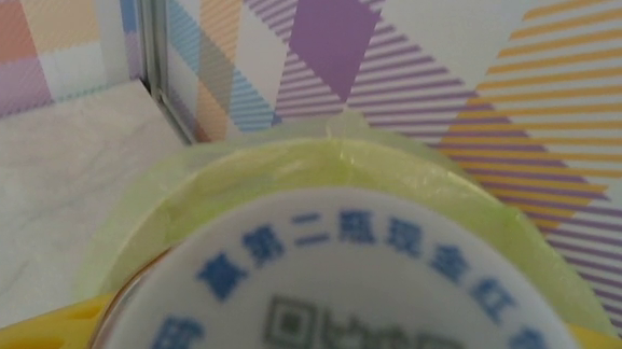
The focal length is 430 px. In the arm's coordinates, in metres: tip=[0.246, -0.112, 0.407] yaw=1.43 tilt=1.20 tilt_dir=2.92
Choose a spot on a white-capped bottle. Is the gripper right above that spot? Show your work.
White-capped bottle: pixel (363, 302)
Going straight down, the gripper lands at: (278, 311)
Error right in the image ≈ 0.003 m
Error up in the image ≈ -0.015 m (measured in the arm's xy plane; from this camera angle, the point appears above the landing spot)
Image right, in the arm's axes = (cos(yaw), sin(yaw)) = (cos(1.43), sin(1.43)) = (0.140, 0.990)
Image up, in the arm's axes = (-sin(yaw), cos(yaw)) = (-0.990, 0.140)
Move = error right × image right + error up × image up = 0.003 × (0.140, 0.990) + (-0.015) × (-0.990, 0.140) = (0.015, 0.001) m
Goal = tip + move = (0.246, -0.112) + (0.015, 0.001) = (0.261, -0.111) m
Distance to move = √(0.015² + 0.001²) = 0.015 m
Lined up (within 0.02 m)? 0.015 < 0.02, so yes
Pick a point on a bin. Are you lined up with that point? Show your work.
Bin: pixel (385, 156)
Going straight down, the gripper lands at: (278, 311)
Error right in the image ≈ 0.087 m
Error up in the image ≈ 0.141 m
Image right, in the arm's axes = (cos(yaw), sin(yaw)) = (cos(1.43), sin(1.43)) = (0.140, 0.990)
Image up, in the arm's axes = (-sin(yaw), cos(yaw)) = (-0.990, 0.140)
Move = error right × image right + error up × image up = 0.087 × (0.140, 0.990) + 0.141 × (-0.990, 0.140) = (-0.127, 0.106) m
Goal = tip + move = (0.246, -0.112) + (-0.127, 0.106) = (0.119, -0.006) m
Distance to move = √((-0.127)² + 0.106²) = 0.165 m
Lined up (within 0.02 m)? 0.165 ≥ 0.02, so no
